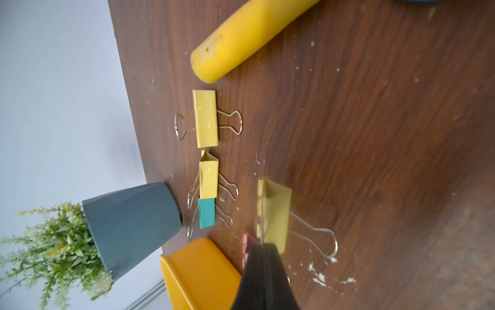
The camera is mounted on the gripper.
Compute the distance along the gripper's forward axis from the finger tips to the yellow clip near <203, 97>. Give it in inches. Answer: 4.1 inches
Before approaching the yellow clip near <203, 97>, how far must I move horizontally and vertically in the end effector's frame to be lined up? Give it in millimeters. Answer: 49 millimeters left, then 62 millimeters up
